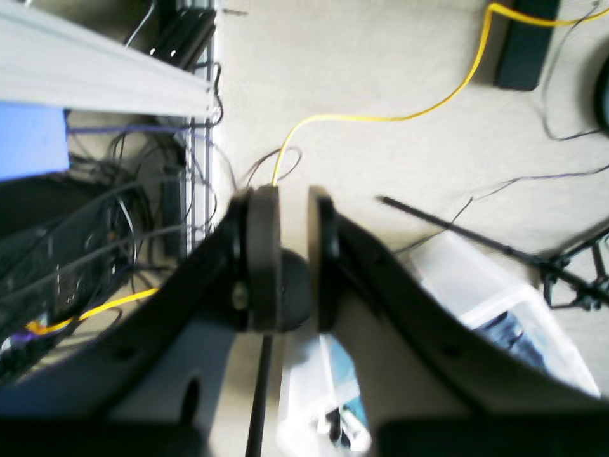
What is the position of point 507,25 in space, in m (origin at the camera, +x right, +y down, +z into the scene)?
(0.400, -0.401, 0.699)

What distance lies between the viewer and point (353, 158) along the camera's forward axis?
2.539ft

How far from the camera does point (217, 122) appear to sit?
710 millimetres

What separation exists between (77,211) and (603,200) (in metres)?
1.10

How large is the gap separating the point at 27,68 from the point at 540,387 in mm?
282

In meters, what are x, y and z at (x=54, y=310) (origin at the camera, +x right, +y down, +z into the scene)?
(-0.427, 0.139, 0.574)

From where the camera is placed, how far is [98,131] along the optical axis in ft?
2.41

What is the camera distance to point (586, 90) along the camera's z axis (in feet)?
2.43

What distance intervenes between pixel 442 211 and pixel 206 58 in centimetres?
60.1

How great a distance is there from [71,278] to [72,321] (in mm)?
90

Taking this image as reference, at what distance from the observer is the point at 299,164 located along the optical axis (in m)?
0.78

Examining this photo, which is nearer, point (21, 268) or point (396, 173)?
point (21, 268)

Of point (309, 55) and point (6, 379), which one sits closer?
point (6, 379)

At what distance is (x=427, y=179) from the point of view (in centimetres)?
79.0

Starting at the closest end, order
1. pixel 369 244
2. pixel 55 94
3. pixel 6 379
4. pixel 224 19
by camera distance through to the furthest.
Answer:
pixel 369 244
pixel 55 94
pixel 6 379
pixel 224 19

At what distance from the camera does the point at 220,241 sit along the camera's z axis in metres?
0.09

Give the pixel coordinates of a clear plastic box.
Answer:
(493, 298)

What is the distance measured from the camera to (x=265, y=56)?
707mm
